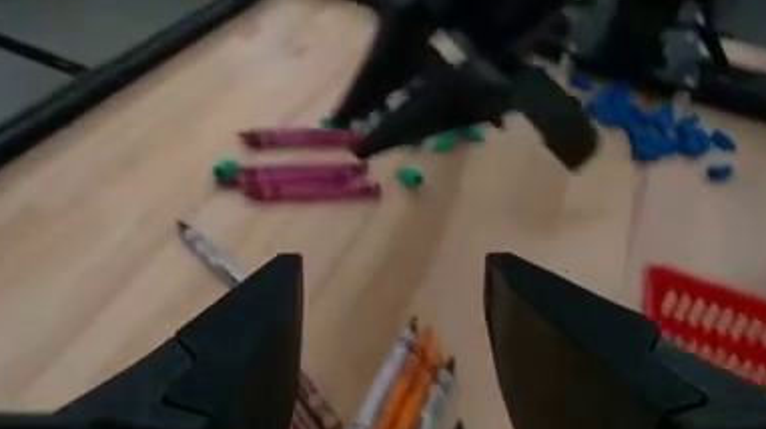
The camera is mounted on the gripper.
Is the target, the purple crayon at pixel (307, 137), left or right of where the fingers are? Left.
What is the remaining forward travel for the fingers to reach the purple crayon at pixel (307, 137), in cm? About 36.4 cm.
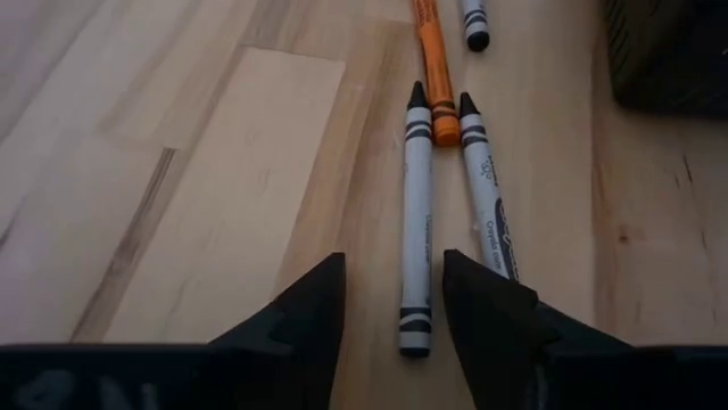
Is the target, the orange crayon, left or right of where the fingers are? Right.
What is the remaining forward travel for the fingers to reach the orange crayon, in cm? About 3.1 cm.
